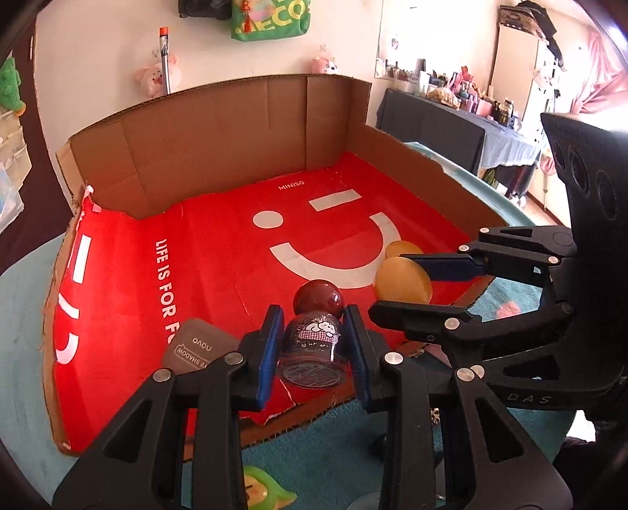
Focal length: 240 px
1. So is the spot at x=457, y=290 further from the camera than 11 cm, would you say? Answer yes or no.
yes
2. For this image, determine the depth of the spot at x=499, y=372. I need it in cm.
approx. 6.0 cm
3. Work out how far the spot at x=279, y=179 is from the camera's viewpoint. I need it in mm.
approx. 308 mm
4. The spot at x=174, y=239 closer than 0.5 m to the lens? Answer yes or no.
yes
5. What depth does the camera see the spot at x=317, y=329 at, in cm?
approx. 9.8 cm
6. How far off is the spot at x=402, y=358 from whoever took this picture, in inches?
approx. 2.9 in
